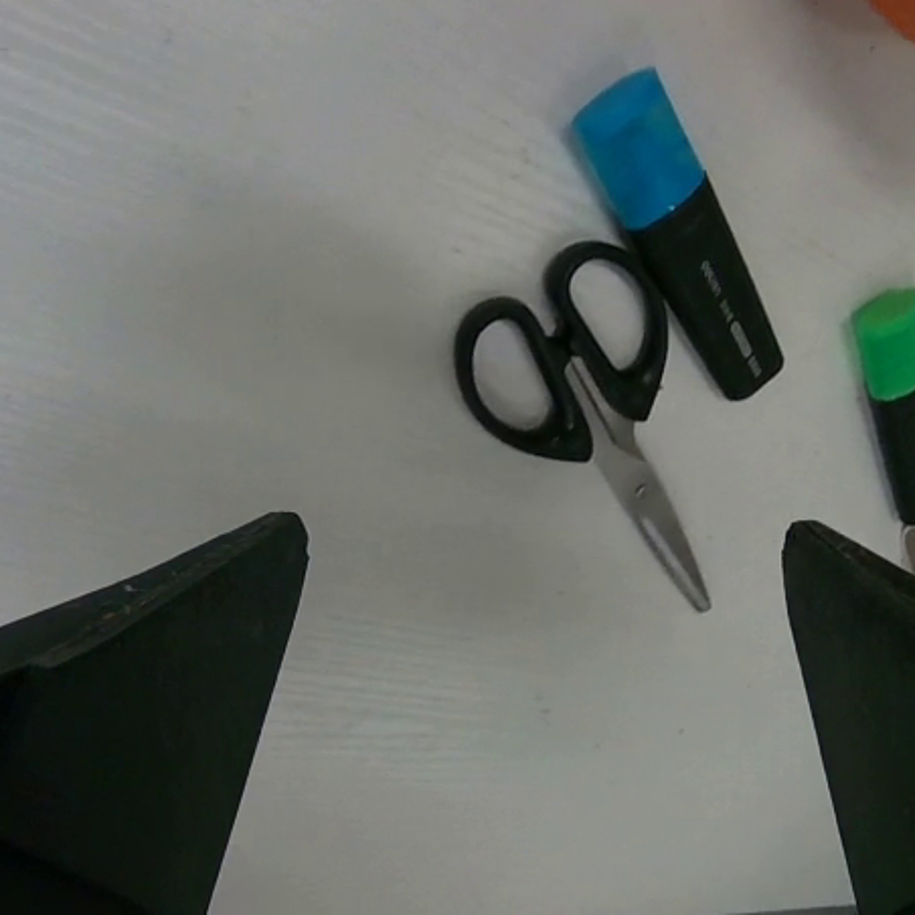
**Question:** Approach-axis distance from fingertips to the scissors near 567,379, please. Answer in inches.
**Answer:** ~3.1 inches

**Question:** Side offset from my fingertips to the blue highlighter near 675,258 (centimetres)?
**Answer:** right 3.4 centimetres

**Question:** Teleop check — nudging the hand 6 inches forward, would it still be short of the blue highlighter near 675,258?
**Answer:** no

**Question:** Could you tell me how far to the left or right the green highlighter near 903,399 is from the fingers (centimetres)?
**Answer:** right 12.3 centimetres

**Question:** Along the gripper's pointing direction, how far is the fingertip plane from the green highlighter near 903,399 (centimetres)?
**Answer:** ~10.7 centimetres

